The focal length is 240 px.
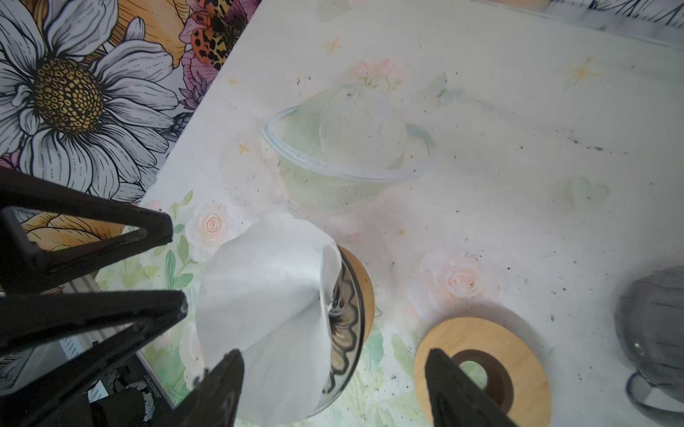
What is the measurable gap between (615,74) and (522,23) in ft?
0.386

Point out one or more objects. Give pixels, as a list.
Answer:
- filter (266, 296)

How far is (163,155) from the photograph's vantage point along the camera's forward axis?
52.0cm

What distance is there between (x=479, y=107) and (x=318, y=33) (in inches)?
11.29

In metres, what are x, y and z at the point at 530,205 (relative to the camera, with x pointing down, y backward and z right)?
(-0.021, -0.271, 0.221)

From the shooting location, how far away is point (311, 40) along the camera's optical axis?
0.409 meters

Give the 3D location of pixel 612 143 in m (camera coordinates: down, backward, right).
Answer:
(-0.084, -0.259, 0.299)

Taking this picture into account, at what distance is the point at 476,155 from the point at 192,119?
0.495 metres

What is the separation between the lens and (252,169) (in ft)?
1.311

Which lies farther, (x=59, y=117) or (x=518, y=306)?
(x=59, y=117)

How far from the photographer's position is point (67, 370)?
9.0 cm

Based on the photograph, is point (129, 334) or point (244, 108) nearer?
point (129, 334)

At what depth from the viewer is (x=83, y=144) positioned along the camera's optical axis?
0.410m

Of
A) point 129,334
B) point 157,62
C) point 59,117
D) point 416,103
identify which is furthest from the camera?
point 157,62

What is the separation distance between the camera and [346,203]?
33.9 cm

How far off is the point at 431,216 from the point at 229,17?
1.808 feet

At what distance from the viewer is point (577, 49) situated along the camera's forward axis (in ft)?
0.933

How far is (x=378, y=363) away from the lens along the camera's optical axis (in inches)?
11.47
